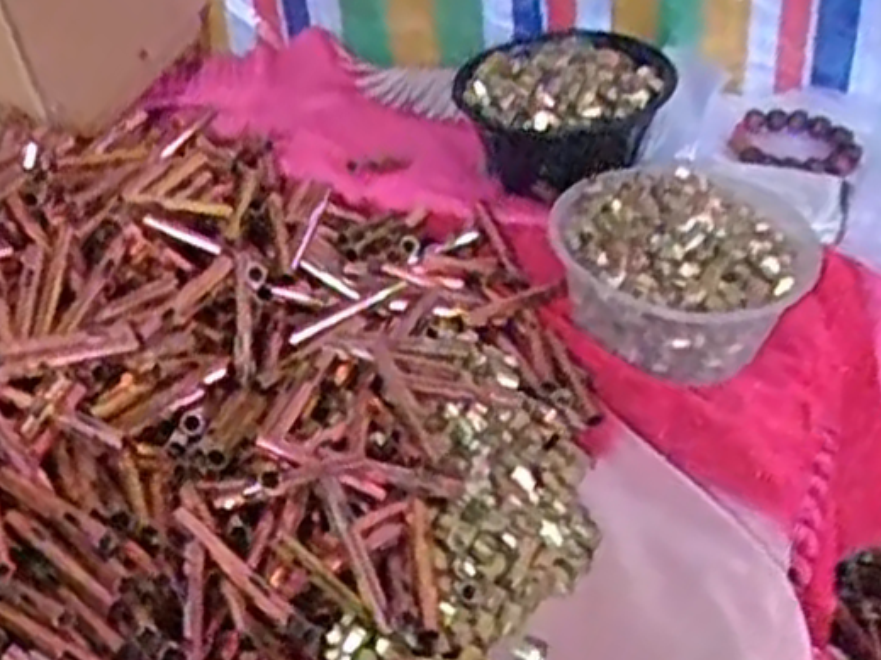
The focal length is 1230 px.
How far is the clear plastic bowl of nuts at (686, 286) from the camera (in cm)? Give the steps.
Opposite edges: (553, 251), (824, 253)
True size: about 17.5 cm
Apparent size = sqrt((824 - 553)^2 + (253 - 251)^2) = 271 px
Distance = focal length * true size / apparent size = 1230 * 17.5 / 271 = 79.4 cm
